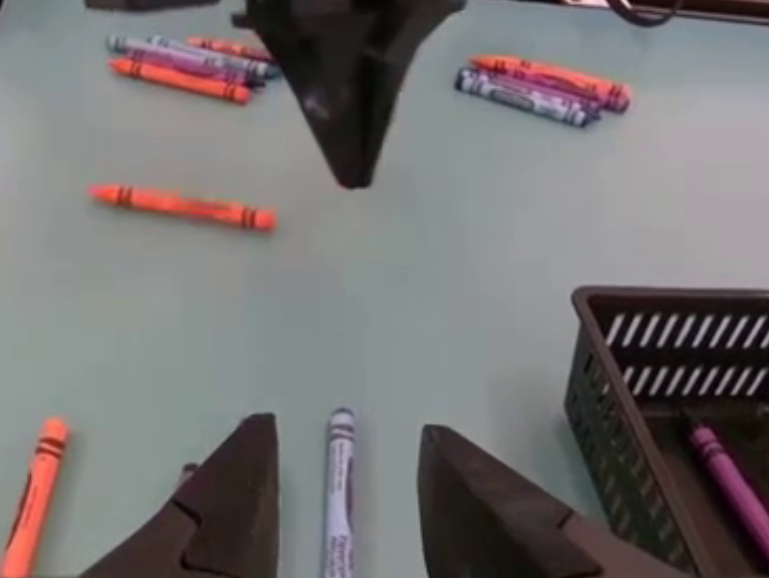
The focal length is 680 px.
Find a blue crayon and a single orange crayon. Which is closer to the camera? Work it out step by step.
Blue crayon: at (337, 524), depth ≈ 22.0 cm
Single orange crayon: at (185, 207), depth ≈ 32.1 cm
Depths: 22.0 < 32.1
Closer to the camera: blue crayon
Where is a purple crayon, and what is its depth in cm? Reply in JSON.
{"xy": [738, 492], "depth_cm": 23.6}
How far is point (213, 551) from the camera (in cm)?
6.5
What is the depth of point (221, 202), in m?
0.324
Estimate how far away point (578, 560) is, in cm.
6.4
